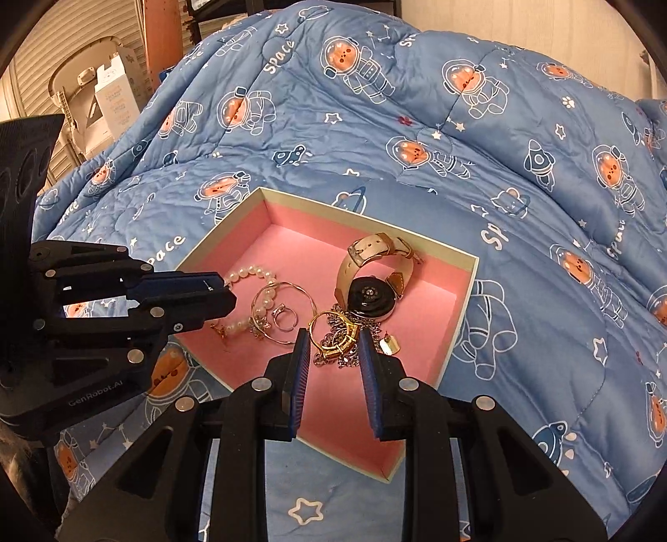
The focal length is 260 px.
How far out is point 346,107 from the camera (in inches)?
13.55

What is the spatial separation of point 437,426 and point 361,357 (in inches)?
2.09

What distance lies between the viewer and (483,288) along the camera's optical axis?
0.179 metres

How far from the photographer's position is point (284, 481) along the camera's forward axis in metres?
0.120

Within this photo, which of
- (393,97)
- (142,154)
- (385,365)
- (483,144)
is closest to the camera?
(385,365)

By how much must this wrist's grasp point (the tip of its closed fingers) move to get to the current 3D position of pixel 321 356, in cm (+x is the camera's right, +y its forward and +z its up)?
(-0.9, 4.6, -2.5)

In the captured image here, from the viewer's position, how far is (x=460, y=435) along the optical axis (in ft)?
0.205

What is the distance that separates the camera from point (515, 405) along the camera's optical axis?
0.129 meters

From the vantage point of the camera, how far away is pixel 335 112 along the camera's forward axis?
0.347 m

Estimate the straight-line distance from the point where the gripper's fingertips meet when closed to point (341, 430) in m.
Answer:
0.070

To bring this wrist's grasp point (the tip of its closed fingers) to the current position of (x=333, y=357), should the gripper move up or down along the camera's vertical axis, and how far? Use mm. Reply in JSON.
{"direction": "down", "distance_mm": 26}

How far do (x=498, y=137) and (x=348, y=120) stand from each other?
221 mm

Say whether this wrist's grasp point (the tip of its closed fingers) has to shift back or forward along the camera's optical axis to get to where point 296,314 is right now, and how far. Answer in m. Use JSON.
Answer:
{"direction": "forward", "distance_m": 0.066}

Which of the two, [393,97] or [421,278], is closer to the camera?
[421,278]

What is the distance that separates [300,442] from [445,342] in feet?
0.378

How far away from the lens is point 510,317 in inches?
6.30

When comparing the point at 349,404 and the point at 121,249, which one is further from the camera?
the point at 349,404

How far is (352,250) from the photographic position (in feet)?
0.519

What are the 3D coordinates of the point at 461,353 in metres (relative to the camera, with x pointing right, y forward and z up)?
(0.092, 0.161, -0.061)

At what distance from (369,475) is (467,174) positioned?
1.108 feet

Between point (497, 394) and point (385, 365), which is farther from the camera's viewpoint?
point (497, 394)

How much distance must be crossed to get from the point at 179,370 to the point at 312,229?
172 mm

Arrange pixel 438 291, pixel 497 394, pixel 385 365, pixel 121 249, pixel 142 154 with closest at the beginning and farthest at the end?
1. pixel 385 365
2. pixel 121 249
3. pixel 497 394
4. pixel 438 291
5. pixel 142 154

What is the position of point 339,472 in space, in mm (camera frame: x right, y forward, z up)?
(4, 123, -127)

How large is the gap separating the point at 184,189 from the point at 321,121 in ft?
0.757

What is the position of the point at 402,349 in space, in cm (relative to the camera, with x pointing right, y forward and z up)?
(4.9, 17.2, -5.7)

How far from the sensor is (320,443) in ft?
0.419
